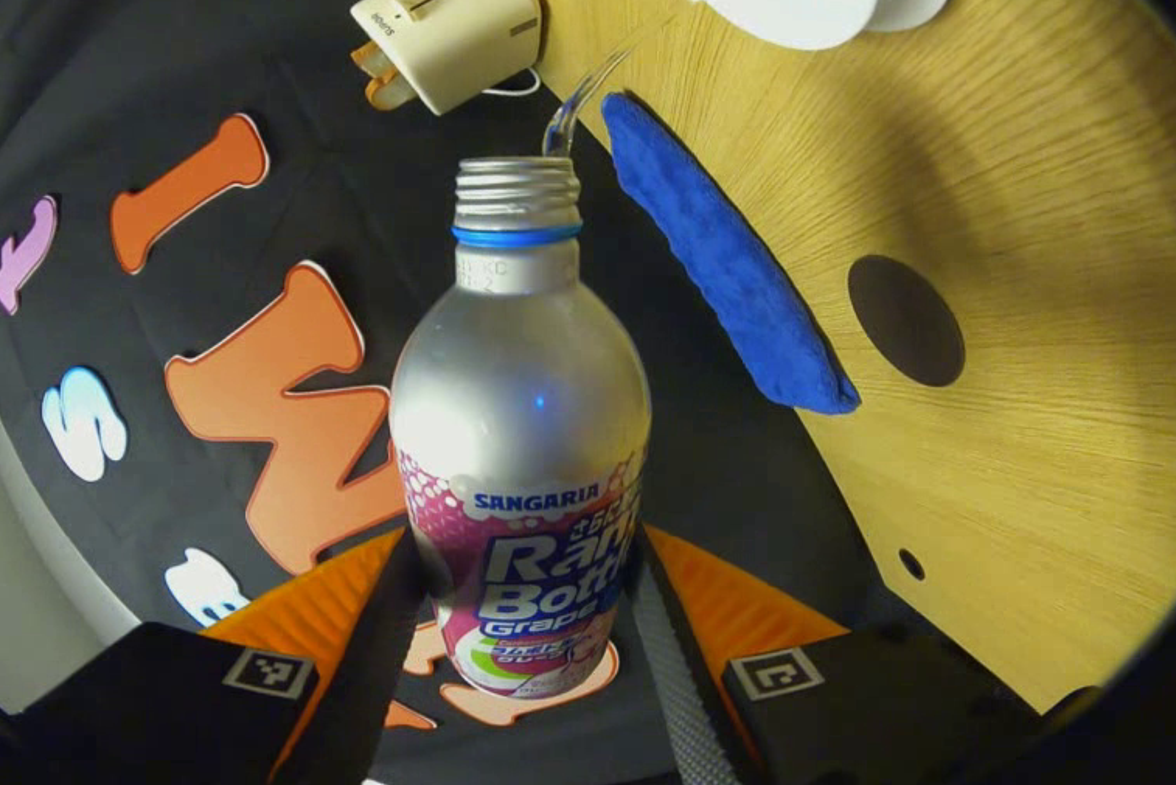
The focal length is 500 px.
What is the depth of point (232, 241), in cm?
55.7
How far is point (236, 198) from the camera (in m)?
0.543
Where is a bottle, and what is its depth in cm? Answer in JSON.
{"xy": [522, 389], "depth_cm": 8.8}
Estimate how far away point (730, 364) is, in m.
0.530
